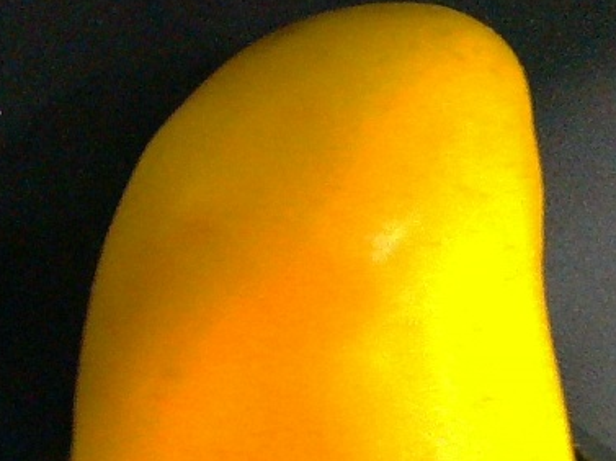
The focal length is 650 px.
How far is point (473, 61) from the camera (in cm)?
7.1
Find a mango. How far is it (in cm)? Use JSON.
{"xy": [334, 368], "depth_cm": 6.3}
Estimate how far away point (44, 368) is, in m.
0.115
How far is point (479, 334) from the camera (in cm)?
6.6
